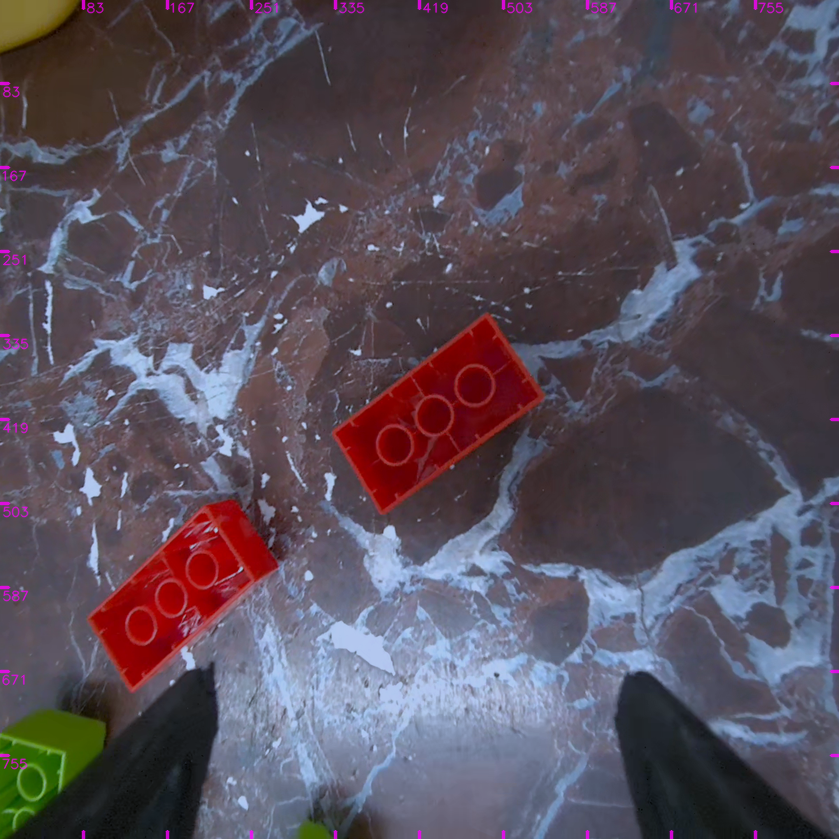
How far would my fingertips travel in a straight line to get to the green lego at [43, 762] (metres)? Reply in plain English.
Roughly 0.182 m.

